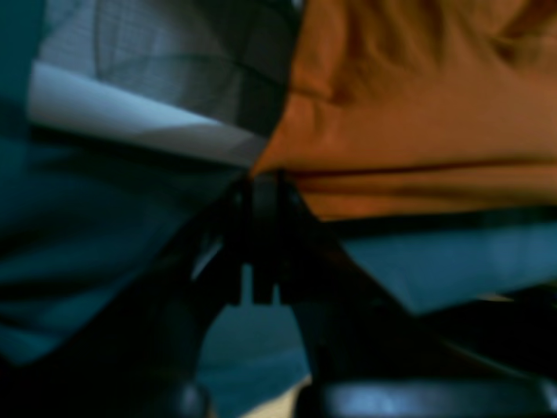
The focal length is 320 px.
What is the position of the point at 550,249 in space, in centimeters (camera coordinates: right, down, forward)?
(27.5, 4.1, 33.2)

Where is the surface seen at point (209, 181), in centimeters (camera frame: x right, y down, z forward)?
(-3.2, -1.3, 14.5)

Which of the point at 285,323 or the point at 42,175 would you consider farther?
the point at 285,323

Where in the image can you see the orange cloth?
[440,116]

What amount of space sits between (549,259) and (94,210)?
1.353 ft

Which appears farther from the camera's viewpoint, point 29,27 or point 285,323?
point 285,323

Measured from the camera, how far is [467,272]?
0.261 metres

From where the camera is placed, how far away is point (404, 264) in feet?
0.726

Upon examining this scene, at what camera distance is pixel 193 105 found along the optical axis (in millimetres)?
137

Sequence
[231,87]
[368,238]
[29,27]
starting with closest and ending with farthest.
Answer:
[29,27]
[231,87]
[368,238]

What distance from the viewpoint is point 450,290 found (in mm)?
250

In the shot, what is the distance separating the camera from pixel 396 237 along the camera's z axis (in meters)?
0.216

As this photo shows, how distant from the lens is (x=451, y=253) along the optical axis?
24.7 cm

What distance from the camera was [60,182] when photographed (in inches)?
4.51

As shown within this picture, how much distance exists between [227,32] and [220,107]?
0.034 meters

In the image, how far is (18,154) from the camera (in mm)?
107

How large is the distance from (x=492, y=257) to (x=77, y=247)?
0.306m

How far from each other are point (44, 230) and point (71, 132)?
0.039 meters
